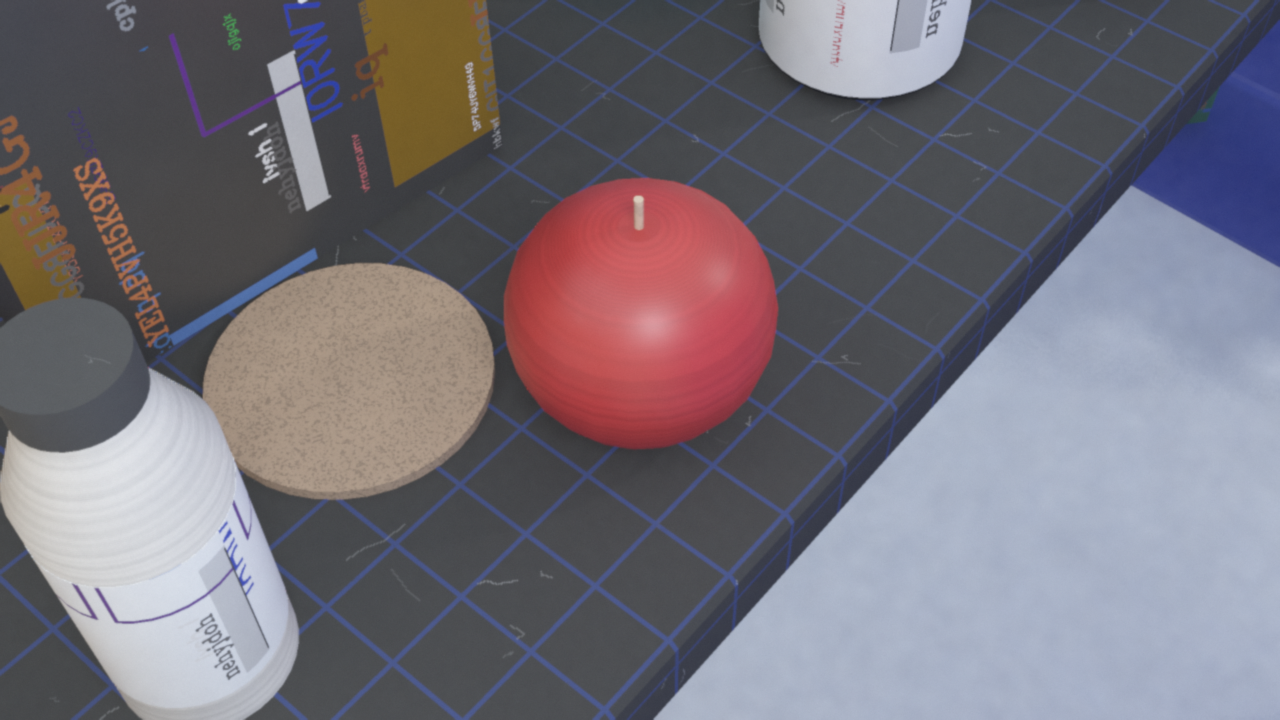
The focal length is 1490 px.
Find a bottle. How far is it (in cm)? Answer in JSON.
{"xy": [139, 518], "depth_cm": 31.3}
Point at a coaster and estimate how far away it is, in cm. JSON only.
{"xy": [350, 380], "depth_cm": 44.8}
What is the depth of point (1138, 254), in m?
1.67
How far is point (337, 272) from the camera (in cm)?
47.5
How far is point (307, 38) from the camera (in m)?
0.42
